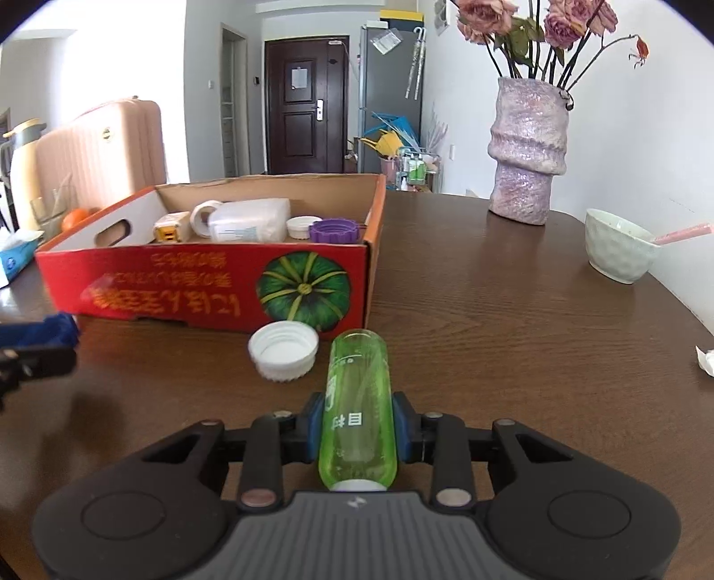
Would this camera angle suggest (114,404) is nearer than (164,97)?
Yes

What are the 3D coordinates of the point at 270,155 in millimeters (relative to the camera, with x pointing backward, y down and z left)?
(-4181, -2377, 1256)

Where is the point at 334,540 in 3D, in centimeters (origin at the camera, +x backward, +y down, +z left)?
(-4.6, 3.5, 0.4)

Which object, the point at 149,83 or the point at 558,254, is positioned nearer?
the point at 558,254

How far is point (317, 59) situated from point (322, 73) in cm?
23.4

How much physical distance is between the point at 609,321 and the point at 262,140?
15.640 ft

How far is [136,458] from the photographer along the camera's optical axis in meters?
0.06

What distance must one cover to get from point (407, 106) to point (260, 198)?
2.73m

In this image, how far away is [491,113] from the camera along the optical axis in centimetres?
103.3

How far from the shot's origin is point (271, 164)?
4265 millimetres

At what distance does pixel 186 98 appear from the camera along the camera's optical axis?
78.52 inches

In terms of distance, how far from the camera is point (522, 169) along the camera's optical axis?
1.408 ft

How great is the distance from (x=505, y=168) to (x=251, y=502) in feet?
1.80

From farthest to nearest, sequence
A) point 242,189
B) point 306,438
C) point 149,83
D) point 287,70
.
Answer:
point 287,70 > point 149,83 > point 242,189 > point 306,438

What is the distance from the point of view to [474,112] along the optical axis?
3.989 feet

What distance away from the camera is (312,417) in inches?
4.25

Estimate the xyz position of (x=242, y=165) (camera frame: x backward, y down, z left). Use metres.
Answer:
(-3.569, -1.915, 1.419)

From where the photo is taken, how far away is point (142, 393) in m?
0.17

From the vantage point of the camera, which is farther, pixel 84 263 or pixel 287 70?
pixel 287 70

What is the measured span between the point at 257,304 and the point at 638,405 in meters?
0.27

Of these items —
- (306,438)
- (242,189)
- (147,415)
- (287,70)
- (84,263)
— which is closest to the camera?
(306,438)

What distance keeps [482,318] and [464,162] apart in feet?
4.75

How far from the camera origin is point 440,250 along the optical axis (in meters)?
0.35
